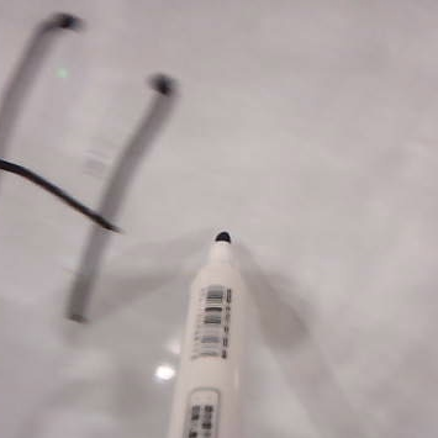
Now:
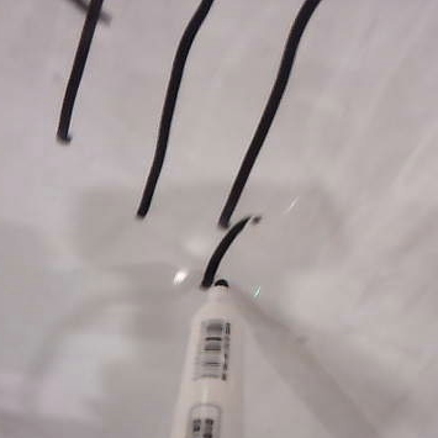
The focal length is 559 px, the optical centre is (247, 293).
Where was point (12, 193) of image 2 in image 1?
[28, 361]
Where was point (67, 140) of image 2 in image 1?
[78, 319]
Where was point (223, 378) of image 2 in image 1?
moved
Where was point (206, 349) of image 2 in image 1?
moved
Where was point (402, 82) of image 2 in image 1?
[353, 278]
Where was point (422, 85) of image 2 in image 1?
[369, 280]
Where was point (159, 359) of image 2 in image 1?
out of view
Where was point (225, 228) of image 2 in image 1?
hidden
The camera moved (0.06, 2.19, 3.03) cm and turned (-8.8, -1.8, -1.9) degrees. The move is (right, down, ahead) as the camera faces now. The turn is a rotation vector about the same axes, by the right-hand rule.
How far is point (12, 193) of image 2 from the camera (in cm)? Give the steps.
Same point in image 1: (28, 361)
Lens distortion: small
Corrected for the turn = (28, 361) rotated by (8.8, 1.8, 1.9) degrees = (49, 268)
Parallax in y = 268 - 193 = 75 px
Pixels from centre = 268 - 293 = -25 px
Depth = (focal length · move down - pixels from centre · move ahead) / parallax = (559 · 2.19 - (-25) · 3.03) / 75 = (1224.21 - (-75.75)) / 75 = 1299.96 / 75 = 17.3 cm
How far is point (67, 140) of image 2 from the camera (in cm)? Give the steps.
Same point in image 1: (78, 319)
Lens distortion: small
Corrected for the turn = (78, 319) rotated by (8.8, 1.8, 1.9) degrees = (97, 228)
Parallax in y = 228 - 140 = 88 px
Pixels from centre = 228 - 293 = -65 px
Depth = (focal length · move down - pixels from centre · move ahead) / parallax = (559 · 2.19 - (-65) · 3.03) / 88 = (1224.21 - (-196.95)) / 88 = 1421.16 / 88 = 16.1 cm
